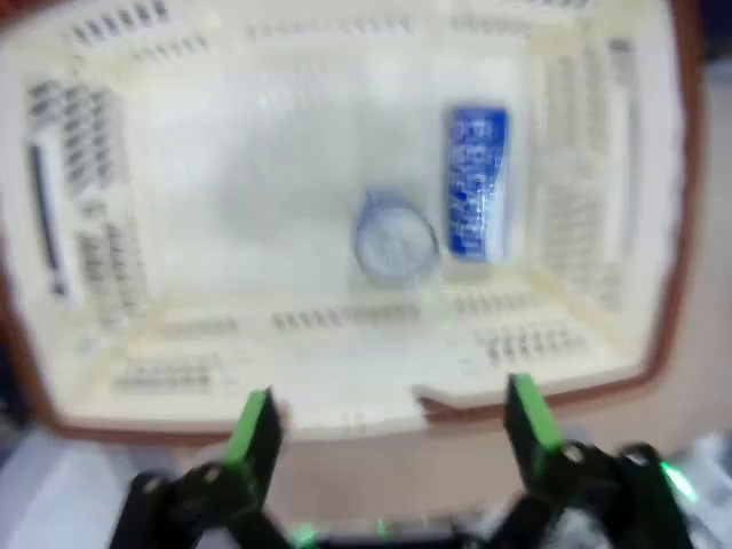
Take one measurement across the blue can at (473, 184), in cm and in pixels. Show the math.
Physical size ≈ 4.8 cm
Edges: (448, 184), (505, 185)
Size in the image = √((505 − 448)² + (185 − 184)²) = 57 px
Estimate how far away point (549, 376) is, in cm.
22.5
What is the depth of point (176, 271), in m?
0.370
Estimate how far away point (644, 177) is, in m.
0.200
